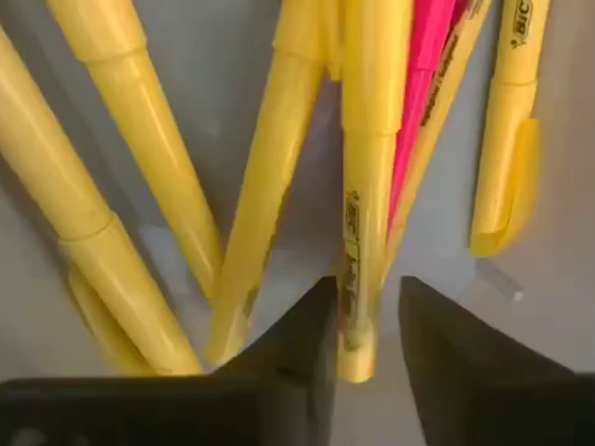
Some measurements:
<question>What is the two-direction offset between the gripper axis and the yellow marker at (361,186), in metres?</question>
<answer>The gripper is lined up with the yellow marker at (361,186) once it moves 0.004 m to the left and 0.033 m up.</answer>
